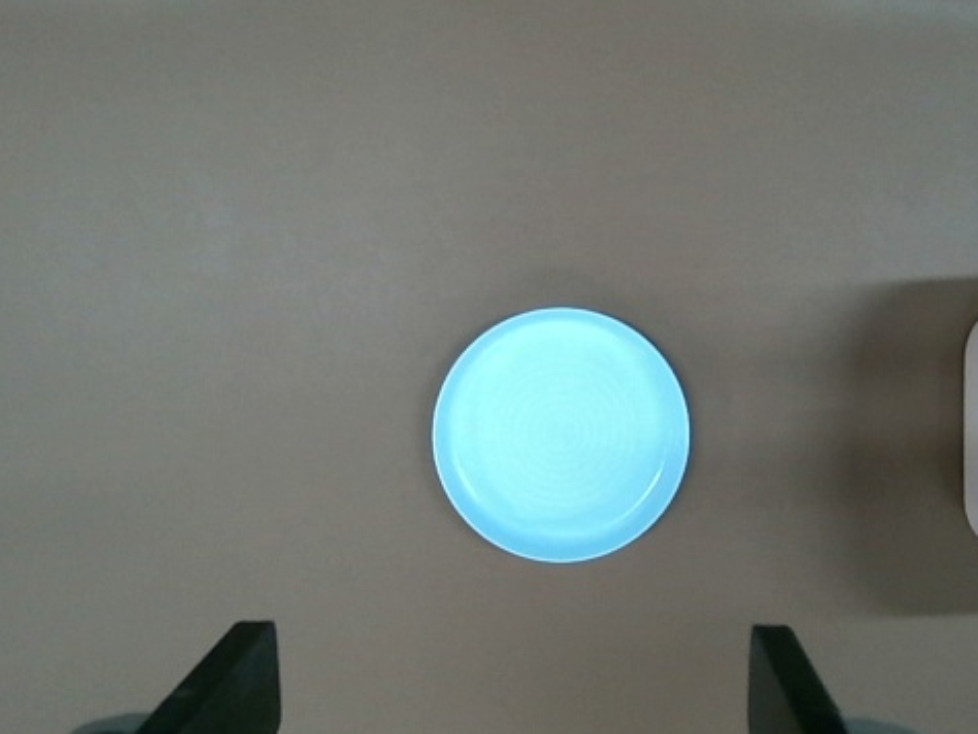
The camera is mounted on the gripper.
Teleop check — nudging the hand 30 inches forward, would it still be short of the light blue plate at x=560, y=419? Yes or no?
no
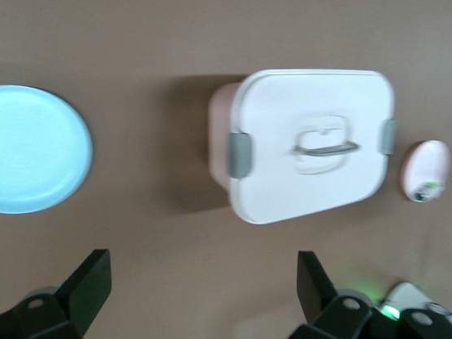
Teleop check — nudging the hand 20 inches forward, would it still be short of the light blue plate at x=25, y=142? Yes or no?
no
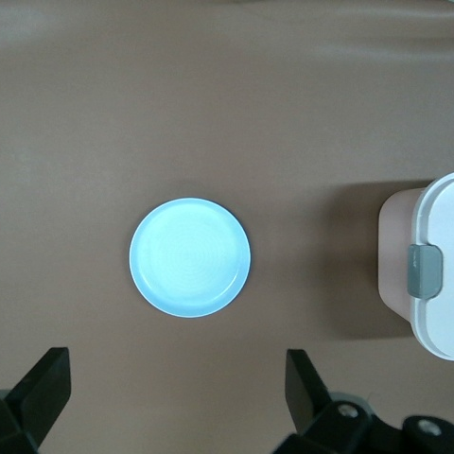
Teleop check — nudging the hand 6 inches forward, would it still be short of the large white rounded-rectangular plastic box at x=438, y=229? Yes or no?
yes
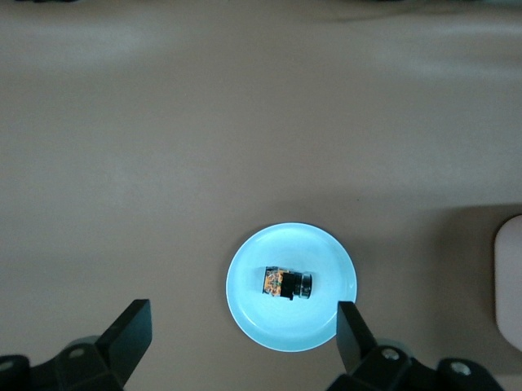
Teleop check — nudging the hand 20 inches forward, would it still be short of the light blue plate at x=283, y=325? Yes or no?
no
